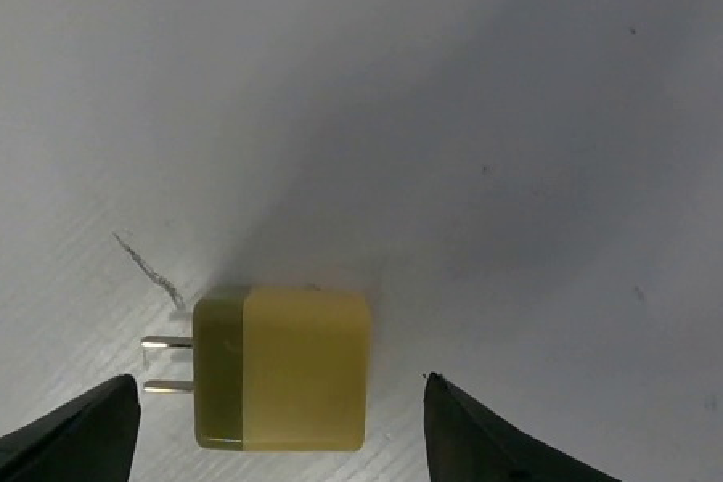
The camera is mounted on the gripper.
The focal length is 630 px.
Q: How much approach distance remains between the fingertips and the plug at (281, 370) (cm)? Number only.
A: 0.7
